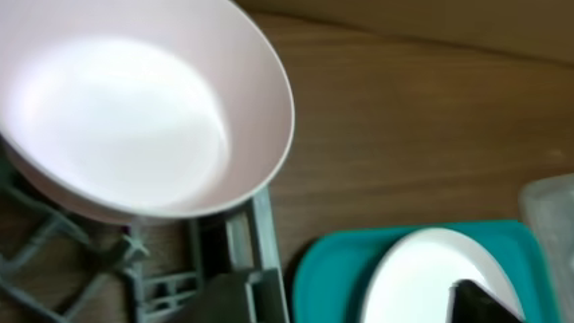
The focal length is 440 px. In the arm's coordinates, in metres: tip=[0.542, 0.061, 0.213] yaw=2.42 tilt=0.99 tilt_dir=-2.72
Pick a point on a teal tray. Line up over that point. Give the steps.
Teal tray: at (321, 304)
Where the gripper would land: (156, 316)
Error right in the image ≈ 0.114 m
Error up in the image ≈ 0.011 m
Image right, in the arm's axes = (cos(yaw), sin(yaw)) = (cos(2.42), sin(2.42)) = (-0.751, 0.661)
Image up, in the arm's axes = (-sin(yaw), cos(yaw)) = (-0.661, -0.751)
Move = error right × image right + error up × image up = 0.114 × (-0.751, 0.661) + 0.011 × (-0.661, -0.751) = (-0.093, 0.067) m
New position = tip + move = (0.542, 0.061) + (-0.093, 0.067) = (0.449, 0.128) m
Distance to move = √((-0.093)² + 0.067²) = 0.115 m
Lined up before moving (within 0.02 m)? 0.115 ≥ 0.02, so no
